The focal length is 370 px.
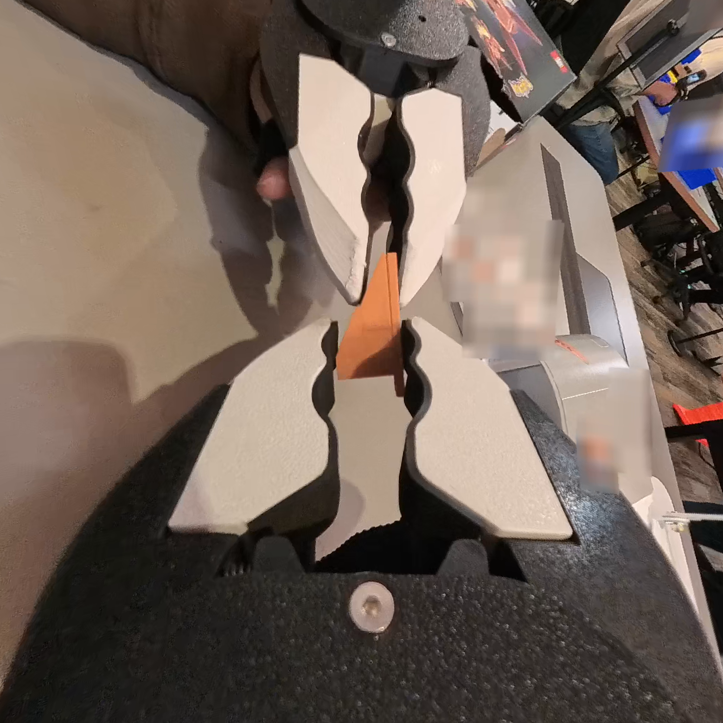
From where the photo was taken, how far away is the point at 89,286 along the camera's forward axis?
17.2cm

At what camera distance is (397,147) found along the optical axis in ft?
0.47

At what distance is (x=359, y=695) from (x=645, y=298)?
4.00 meters

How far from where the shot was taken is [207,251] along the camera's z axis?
208 mm

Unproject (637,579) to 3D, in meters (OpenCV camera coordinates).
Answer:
(0.043, 0.033, 0.058)

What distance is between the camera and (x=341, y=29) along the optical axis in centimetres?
13.4

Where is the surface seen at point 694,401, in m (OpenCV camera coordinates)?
(2.752, 0.324, 3.016)

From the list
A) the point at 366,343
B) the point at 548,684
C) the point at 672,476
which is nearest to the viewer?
the point at 548,684

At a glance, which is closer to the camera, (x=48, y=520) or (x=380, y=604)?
(x=380, y=604)

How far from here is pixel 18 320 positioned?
6.11 inches

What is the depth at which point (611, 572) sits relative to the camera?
5.9cm

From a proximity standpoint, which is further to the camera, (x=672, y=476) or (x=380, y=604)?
(x=672, y=476)

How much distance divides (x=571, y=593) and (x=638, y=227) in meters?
4.71

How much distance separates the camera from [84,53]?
20.6 cm

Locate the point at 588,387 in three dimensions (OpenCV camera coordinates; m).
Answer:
(0.169, 0.019, 0.273)

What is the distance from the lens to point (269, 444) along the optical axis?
79 mm

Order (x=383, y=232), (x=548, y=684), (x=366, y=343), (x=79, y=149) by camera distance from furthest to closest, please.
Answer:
(x=383, y=232) → (x=79, y=149) → (x=366, y=343) → (x=548, y=684)

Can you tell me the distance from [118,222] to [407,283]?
0.15 meters

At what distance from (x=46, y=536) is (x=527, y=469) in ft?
0.55

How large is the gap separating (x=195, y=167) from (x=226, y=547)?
22.6 centimetres

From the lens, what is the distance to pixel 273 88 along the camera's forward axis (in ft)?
0.41

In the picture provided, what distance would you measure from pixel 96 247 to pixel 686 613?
0.23 metres

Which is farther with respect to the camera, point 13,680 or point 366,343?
point 366,343
